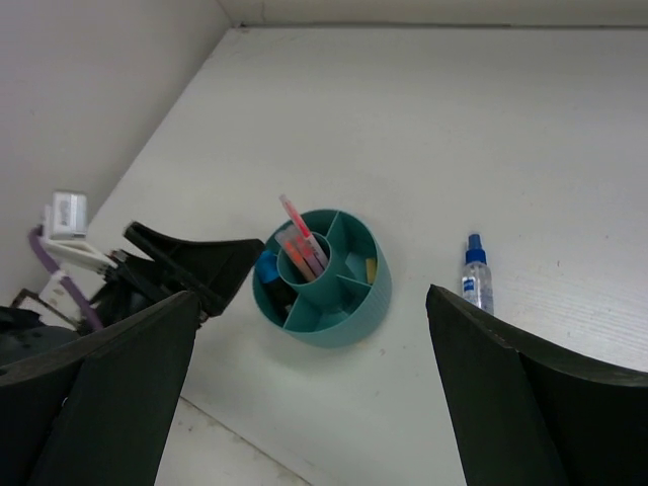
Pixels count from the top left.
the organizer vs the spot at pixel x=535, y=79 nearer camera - The organizer
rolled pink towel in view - NO
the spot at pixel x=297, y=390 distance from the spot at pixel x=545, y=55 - 58 cm
